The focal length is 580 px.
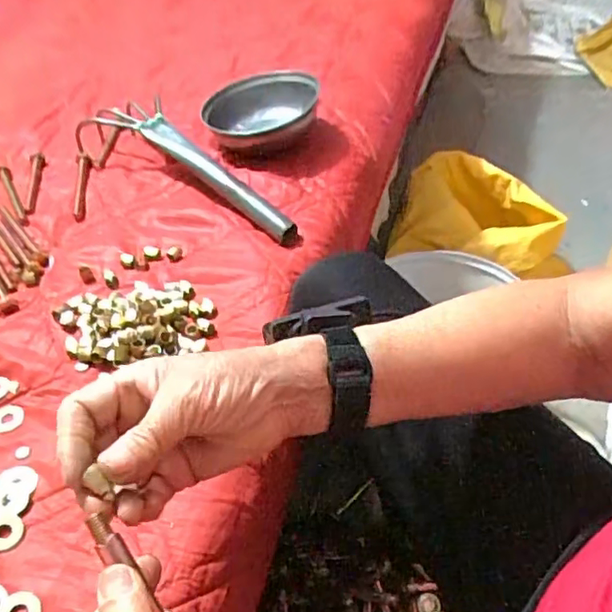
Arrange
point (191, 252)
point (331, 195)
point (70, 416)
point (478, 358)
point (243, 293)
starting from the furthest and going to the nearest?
point (331, 195) → point (191, 252) → point (243, 293) → point (478, 358) → point (70, 416)

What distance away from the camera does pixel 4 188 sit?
0.666 m

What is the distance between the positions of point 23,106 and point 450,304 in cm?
72.1

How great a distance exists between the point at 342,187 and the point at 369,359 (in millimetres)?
374

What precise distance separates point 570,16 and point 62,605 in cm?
266.1

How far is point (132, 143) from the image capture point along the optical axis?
720 mm

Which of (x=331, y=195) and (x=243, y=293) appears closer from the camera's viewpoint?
(x=243, y=293)

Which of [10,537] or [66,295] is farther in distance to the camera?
[66,295]

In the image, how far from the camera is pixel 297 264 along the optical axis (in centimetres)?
56.1

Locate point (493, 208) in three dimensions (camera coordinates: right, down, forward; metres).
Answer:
(0.370, -0.182, 1.171)

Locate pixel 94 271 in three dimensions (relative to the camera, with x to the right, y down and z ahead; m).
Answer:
(-0.201, -0.029, 0.568)

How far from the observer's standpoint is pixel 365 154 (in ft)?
2.386

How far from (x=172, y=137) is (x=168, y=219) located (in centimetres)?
9.5

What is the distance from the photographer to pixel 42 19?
1.069m

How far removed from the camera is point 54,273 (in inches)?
22.47

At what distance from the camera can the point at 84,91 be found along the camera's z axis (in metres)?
0.851

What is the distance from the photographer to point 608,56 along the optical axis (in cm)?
214.1

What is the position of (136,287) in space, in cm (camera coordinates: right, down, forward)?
(-15.6, -1.2, 54.3)

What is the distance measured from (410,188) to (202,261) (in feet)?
2.257

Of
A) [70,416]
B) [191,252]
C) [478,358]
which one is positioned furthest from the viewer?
[191,252]

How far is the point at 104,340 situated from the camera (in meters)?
0.488

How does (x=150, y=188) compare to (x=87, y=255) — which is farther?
(x=150, y=188)

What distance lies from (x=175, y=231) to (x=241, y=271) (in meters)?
0.098
